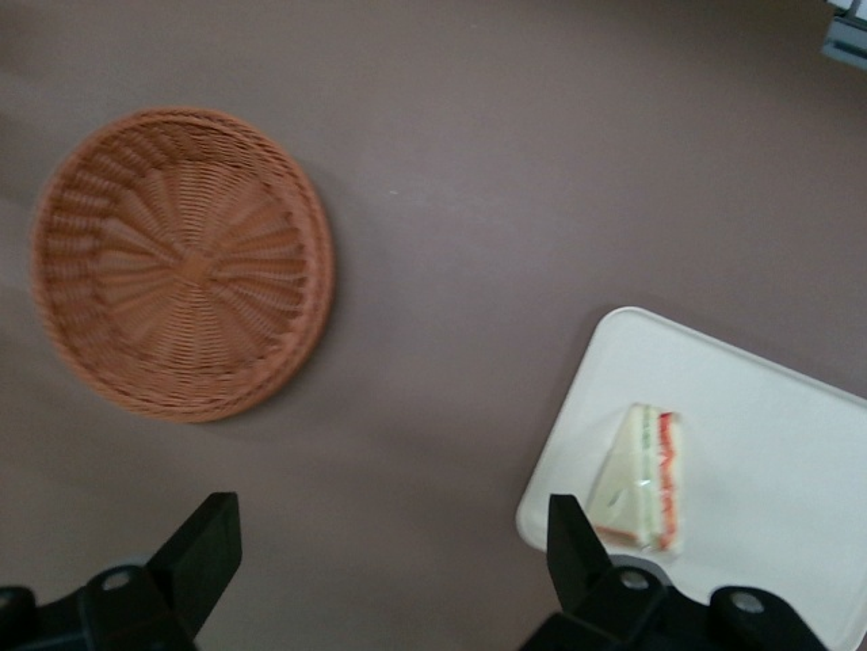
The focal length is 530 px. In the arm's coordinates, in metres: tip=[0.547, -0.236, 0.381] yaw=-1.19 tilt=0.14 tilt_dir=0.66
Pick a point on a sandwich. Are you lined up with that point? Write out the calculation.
Sandwich: pixel (644, 478)
Going straight down, the gripper lands at: (437, 370)
Gap right in the picture ≈ 0.201 m
Gap up in the picture ≈ -0.106 m
Picture right, in the arm's axes = (cos(yaw), sin(yaw)) = (cos(-1.19), sin(-1.19)) = (0.372, -0.928)
Picture up, in the arm's axes = (-sin(yaw), cos(yaw)) = (0.928, 0.372)
Move = gap right * picture right + gap up * picture up = 0.201 * (0.372, -0.928) + (-0.106) * (0.928, 0.372) = (-0.024, -0.226) m
New position = tip + move = (0.547, -0.236) + (-0.024, -0.226) = (0.523, -0.462) m
Length of the move = sqrt((-0.024)^2 + (-0.226)^2) = 0.227 m
Lined up (within 0.02 m)? 0.227 >= 0.02, so no
